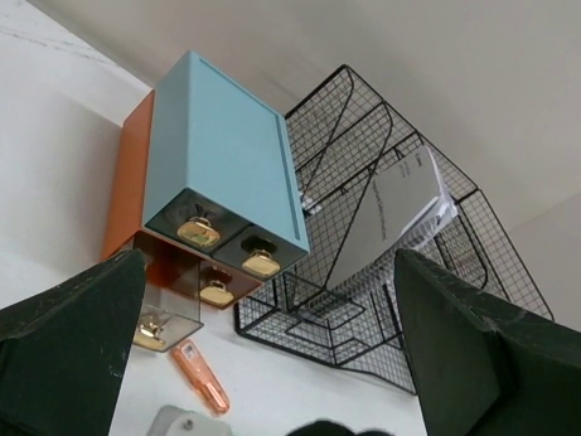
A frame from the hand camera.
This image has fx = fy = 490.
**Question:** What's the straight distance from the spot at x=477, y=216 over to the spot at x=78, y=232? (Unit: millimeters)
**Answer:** 826 millimeters

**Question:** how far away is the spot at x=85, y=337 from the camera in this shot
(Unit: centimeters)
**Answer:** 10.6 centimeters

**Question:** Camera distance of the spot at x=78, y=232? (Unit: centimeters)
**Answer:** 50.2 centimeters

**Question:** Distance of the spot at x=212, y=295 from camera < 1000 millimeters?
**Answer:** yes

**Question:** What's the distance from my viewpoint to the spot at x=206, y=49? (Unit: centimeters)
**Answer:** 73.8 centimeters

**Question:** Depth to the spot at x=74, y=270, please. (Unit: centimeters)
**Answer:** 47.5 centimeters

